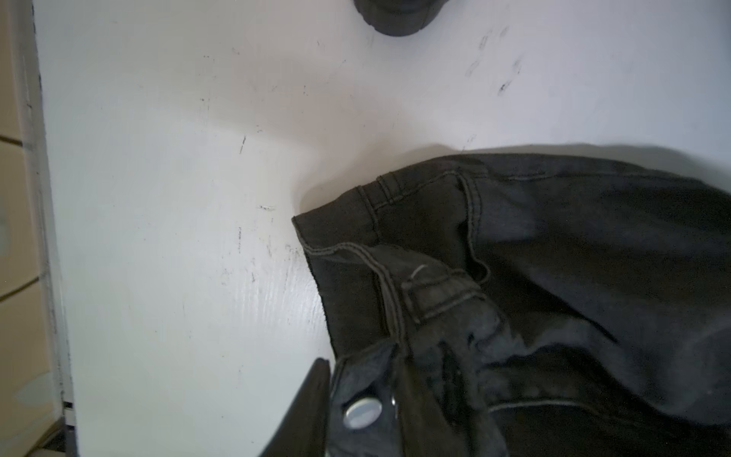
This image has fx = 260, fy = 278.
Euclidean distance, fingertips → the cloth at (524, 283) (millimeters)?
129 mm

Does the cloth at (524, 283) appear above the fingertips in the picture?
yes

